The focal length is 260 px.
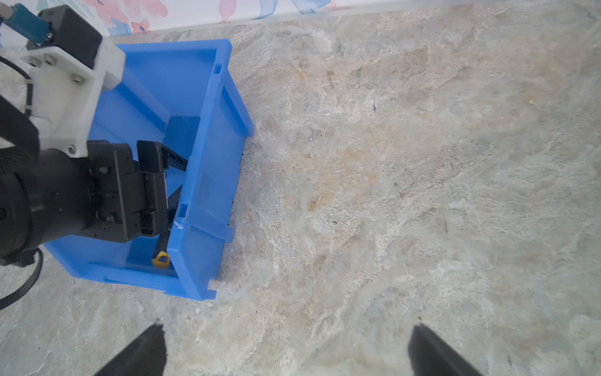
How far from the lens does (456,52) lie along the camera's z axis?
1.149ft

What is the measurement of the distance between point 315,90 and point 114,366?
0.351 m

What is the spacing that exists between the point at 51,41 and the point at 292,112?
24.5cm

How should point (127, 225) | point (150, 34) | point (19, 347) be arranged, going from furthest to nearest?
point (150, 34) → point (19, 347) → point (127, 225)

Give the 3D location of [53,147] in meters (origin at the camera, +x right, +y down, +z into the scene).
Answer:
(-0.172, -0.026, 0.177)

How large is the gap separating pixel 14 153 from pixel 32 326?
1.005 ft

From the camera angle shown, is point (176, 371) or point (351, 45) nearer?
point (176, 371)

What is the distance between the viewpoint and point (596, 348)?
0.230 m

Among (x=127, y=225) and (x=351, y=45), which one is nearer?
(x=127, y=225)

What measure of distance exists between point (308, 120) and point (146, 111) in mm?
217

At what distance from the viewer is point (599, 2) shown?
0.344 metres

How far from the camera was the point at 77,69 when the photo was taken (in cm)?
17.9

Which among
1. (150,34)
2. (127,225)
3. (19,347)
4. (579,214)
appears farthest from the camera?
(150,34)

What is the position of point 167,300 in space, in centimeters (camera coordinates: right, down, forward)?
(-15.7, 12.4, 30.2)

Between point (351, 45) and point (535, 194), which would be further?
point (351, 45)

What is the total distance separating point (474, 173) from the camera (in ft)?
0.968

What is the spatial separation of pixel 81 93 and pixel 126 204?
8.3 centimetres

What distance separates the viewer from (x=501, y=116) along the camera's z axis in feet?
1.023

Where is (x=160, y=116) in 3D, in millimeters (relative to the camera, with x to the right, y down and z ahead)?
(-200, -95, 368)

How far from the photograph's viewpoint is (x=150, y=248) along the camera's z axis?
1.058ft

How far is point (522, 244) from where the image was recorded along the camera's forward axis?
0.265m

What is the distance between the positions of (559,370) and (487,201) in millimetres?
148

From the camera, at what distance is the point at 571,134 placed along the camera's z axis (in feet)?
0.964
